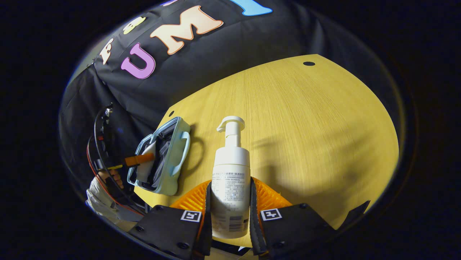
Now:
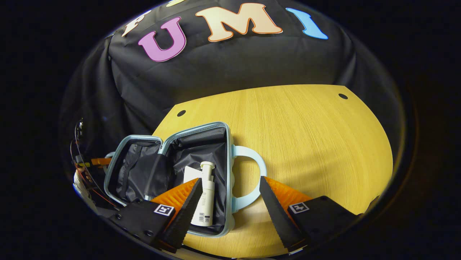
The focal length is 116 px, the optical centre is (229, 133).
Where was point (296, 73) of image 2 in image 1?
[254, 55]
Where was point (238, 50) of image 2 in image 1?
[194, 53]
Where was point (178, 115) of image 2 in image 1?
[169, 115]
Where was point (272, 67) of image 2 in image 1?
[227, 57]
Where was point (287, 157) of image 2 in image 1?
[219, 135]
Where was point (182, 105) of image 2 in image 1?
[173, 106]
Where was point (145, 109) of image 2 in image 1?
[148, 115]
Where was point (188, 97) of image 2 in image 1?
[176, 99]
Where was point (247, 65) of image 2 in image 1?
[207, 62]
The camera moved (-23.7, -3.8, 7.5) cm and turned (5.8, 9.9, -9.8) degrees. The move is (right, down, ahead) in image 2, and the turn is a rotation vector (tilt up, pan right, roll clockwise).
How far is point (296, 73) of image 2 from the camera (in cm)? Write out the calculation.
Same point in image 1: (254, 55)
Lens distortion: too large to triangulate
Estimated depth ~ 45.9 cm
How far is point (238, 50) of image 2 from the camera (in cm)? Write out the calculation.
Same point in image 1: (194, 53)
Lens distortion: too large to triangulate
Estimated depth ~ 42.0 cm
